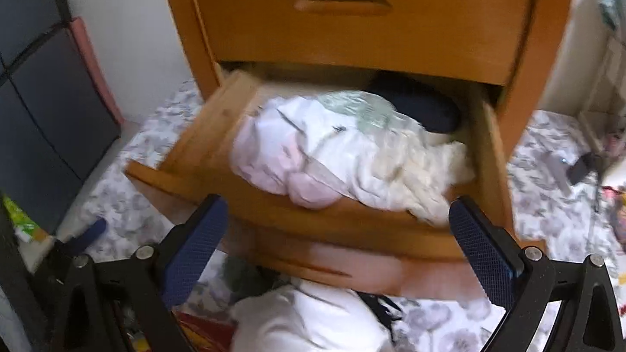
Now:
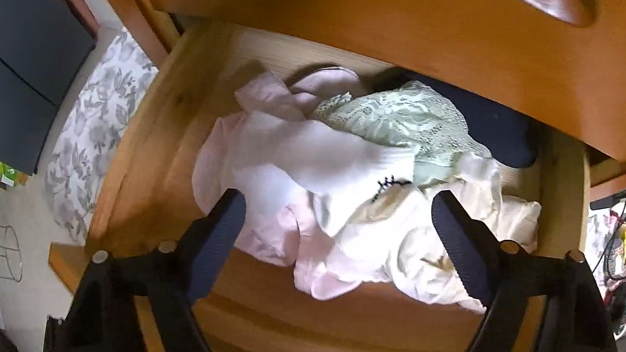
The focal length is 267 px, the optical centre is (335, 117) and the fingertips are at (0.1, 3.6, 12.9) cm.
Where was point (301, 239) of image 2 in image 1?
[294, 173]
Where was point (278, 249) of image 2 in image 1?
[280, 181]
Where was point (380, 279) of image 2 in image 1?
[348, 195]
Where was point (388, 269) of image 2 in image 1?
[351, 185]
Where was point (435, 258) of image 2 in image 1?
[382, 176]
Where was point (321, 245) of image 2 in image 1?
[306, 170]
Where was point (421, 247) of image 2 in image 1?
[369, 167]
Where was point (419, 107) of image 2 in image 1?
[359, 100]
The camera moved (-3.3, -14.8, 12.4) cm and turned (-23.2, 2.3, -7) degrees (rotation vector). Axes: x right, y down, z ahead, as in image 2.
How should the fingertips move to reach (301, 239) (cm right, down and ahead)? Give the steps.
Match in image 1: (294, 173)
Lens distortion: small
Without the rotation = (294, 173) rotated by (23.2, -2.3, 7) degrees = (283, 57)
Disparity in y = 57 - 239 = -182 px
Pixels from centre = 57 - 117 = -60 px
Depth = (focal length * move down - pixels from centre * move ahead) / disparity = (267 * (-14.8) - (-60) * 12.4) / (-182) = (-3951.6 - (-744)) / (-182) = -3207.6 / (-182) = 17.6 cm
Right of the camera ≈ -2.5 cm
Down from the camera ≈ 8.7 cm
Offset = (right, down, depth) - fingertips = (-2.5, 8.7, 17.6) - (0.1, 3.6, 12.9) = (-2.6, 5.1, 4.7) cm
Would the fingertips close on that exact spot? no
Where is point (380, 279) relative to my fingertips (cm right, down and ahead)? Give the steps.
Match in image 1: (348, 195)
Lens distortion: too large to triangulate
Depth by eye ≈ 16.8 cm
Right of the camera ≈ 3.3 cm
Down from the camera ≈ 11.9 cm
Offset = (right, down, depth) - fingertips = (3.3, 11.9, 16.8) - (0.1, 3.6, 12.9) = (3.2, 8.3, 3.9) cm
Would the fingertips close on that exact spot? no
